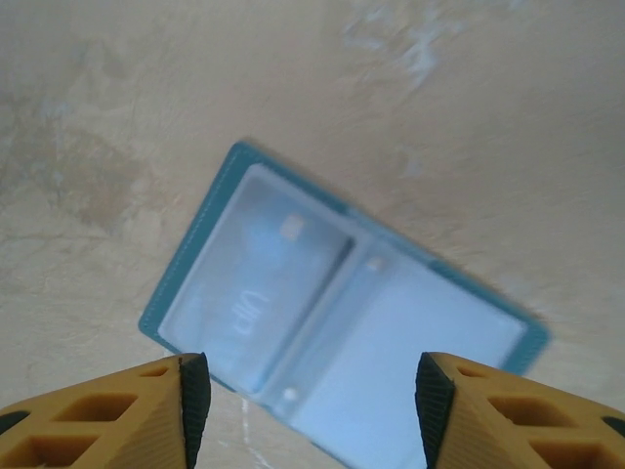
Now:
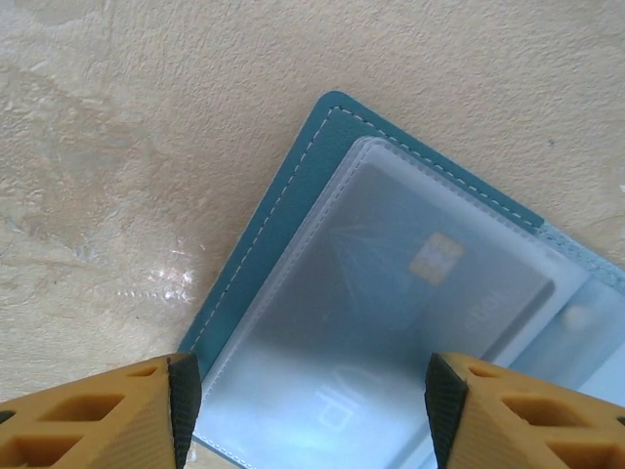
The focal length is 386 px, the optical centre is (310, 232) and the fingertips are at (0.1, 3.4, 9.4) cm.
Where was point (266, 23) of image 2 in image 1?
[209, 109]
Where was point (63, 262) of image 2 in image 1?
[98, 236]
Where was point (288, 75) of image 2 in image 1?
[219, 133]
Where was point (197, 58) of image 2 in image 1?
[175, 126]
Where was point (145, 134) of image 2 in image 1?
[147, 165]
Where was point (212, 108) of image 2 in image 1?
[181, 151]
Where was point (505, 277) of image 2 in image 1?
[330, 236]
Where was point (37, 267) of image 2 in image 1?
[83, 239]
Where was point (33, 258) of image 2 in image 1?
[82, 234]
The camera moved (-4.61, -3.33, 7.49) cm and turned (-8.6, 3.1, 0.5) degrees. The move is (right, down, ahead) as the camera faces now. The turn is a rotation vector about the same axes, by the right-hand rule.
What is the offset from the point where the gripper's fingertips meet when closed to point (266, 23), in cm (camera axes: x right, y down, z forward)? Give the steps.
Same point in image 1: (209, 109)
Lens distortion: small
With the camera's turn undone = (209, 109) rotated by (8.6, -3.1, -0.5) degrees = (178, 40)
Disparity in x = 178 - 266 = -88 px
Pixels from centre = 178 - 310 = -132 px
Depth = (focal length × move right - pixels from centre × move ahead) / disparity = (386 × (-4.61) - (-132) × 7.49) / (-88) = (-1779.46 - (-988.68)) / (-88) = -790.78 / (-88) = 9.0 cm
Right of the camera = (x - centre x) × depth / focal length = (266 - 310) × 9.0 / 386 = -1.0 cm
Down from the camera = (y - centre y) × depth / focal length = (23 - 232) × 9.0 / 386 = -4.9 cm
From the fingertips = (right, down, depth) - fingertips = (-1.0, -4.9, 9.0) - (0.1, 3.4, 9.4) = (-1.1, -8.3, -0.4) cm
Would closing now pinch that exact spot? no
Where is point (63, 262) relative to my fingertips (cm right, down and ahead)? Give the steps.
Same point in image 1: (98, 236)
Lens distortion: small
With the camera's turn undone = (98, 236) rotated by (8.6, -3.1, -0.5) degrees = (67, 179)
Disparity in y = 179 - 262 = -83 px
Pixels from centre = 179 - 232 = -53 px
Depth = (focal length × move down - pixels from centre × move ahead) / disparity = (386 × (-3.33) - (-53) × 7.49) / (-83) = (-1285.38 - (-396.97)) / (-83) = -888.41 / (-83) = 10.7 cm
Right of the camera = (x - centre x) × depth / focal length = (63 - 310) × 10.7 / 386 = -6.8 cm
Down from the camera = (y - centre y) × depth / focal length = (262 - 232) × 10.7 / 386 = 0.8 cm
From the fingertips = (right, down, depth) - fingertips = (-6.8, 0.8, 10.7) - (0.1, 3.4, 9.4) = (-6.9, -2.6, 1.3) cm
Would closing now pinch that exact spot? no
